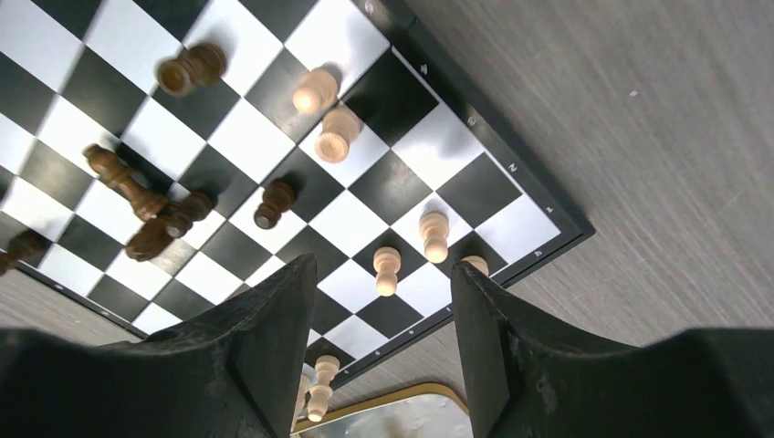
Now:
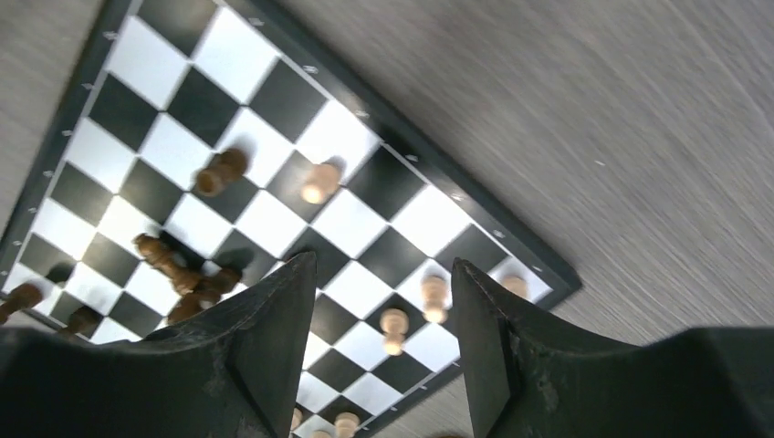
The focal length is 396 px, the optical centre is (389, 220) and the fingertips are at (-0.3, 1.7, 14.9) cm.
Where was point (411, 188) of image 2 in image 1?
[418, 106]
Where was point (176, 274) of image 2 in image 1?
[137, 195]
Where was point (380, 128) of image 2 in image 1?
[388, 28]
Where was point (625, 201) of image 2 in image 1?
[652, 139]
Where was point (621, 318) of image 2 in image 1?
[623, 269]
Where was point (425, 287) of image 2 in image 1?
[425, 224]
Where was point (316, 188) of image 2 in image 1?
[308, 99]
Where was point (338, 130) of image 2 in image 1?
[336, 27]
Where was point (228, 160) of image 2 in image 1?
[201, 54]
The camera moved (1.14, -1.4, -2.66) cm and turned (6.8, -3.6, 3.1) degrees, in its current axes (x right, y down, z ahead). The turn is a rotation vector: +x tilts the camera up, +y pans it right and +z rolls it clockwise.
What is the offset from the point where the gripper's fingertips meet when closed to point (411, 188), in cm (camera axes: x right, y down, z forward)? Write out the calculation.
Match in image 1: (418, 106)
Lens distortion: small
Without the rotation = (418, 106) rotated by (-6.8, 3.6, -3.1) degrees = (437, 153)
Parallax in y = 153 - 188 = -35 px
Pixels from centre = 153 - 220 = -67 px
Depth = (focal length × move down - pixels from centre × move ahead) / parallax = (396 × (-1.4) - (-67) × (-2.66)) / (-35) = (-554.4 - 178.22) / (-35) = -732.62 / (-35) = 20.9 cm
Right of the camera = (x - centre x) × depth / focal length = (411 - 389) × 20.9 / 396 = 1.2 cm
Down from the camera = (y - centre y) × depth / focal length = (188 - 220) × 20.9 / 396 = -1.7 cm
Offset = (right, down, depth) - fingertips = (1.2, -1.7, 20.9) - (-0.3, 1.7, 14.9) = (1.5, -3.4, 6.0) cm
Between the fingers? no
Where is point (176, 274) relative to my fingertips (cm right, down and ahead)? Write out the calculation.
Match in image 1: (137, 195)
Lens distortion: small
Without the rotation = (137, 195) rotated by (-6.8, 3.6, -3.1) degrees = (171, 255)
Parallax in y = 255 - 274 = -19 px
Pixels from centre = 255 - 220 = 35 px
Depth = (focal length × move down - pixels from centre × move ahead) / parallax = (396 × (-1.4) - 35 × (-2.66)) / (-19) = (-554.4 - (-93.1)) / (-19) = -461.3 / (-19) = 24.3 cm
Right of the camera = (x - centre x) × depth / focal length = (176 - 389) × 24.3 / 396 = -13.1 cm
Down from the camera = (y - centre y) × depth / focal length = (274 - 220) × 24.3 / 396 = 3.3 cm
Offset = (right, down, depth) - fingertips = (-13.1, 3.3, 24.3) - (-0.3, 1.7, 14.9) = (-12.8, 1.6, 9.4) cm
Between the fingers? no
